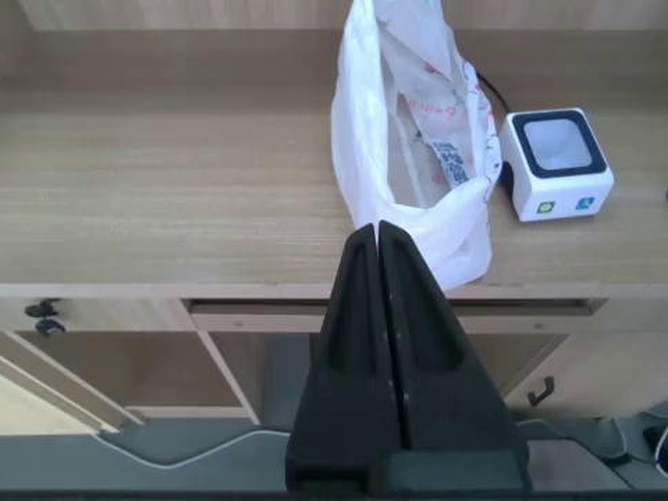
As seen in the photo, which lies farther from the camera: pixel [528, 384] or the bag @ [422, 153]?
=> Pixel [528, 384].
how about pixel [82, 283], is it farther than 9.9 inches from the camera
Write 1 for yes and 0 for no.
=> 1
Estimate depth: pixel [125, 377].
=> Approx. 38.0 inches.
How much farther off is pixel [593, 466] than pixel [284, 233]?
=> Approx. 19.6 inches.
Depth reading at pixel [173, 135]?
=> Approx. 22.9 inches.
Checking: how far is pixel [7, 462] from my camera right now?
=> Approx. 39.2 inches.
